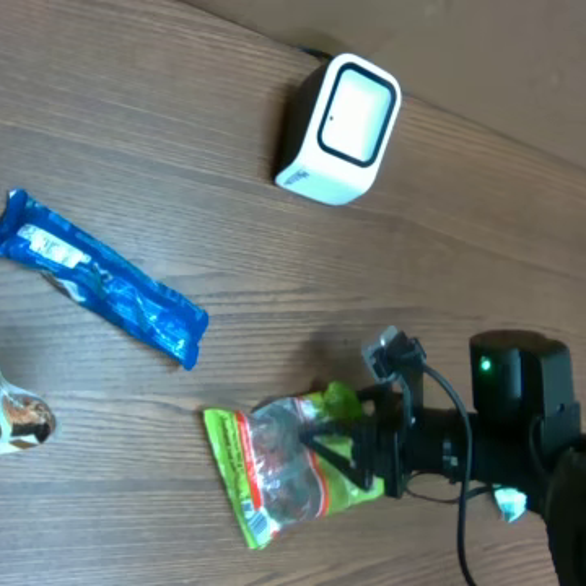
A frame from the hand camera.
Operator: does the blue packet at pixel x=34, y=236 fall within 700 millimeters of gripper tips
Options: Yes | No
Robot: Yes
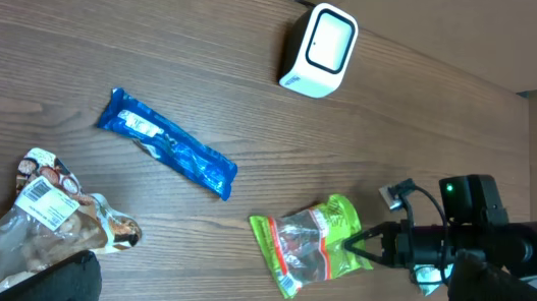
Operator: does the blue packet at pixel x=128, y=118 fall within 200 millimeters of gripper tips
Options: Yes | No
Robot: No
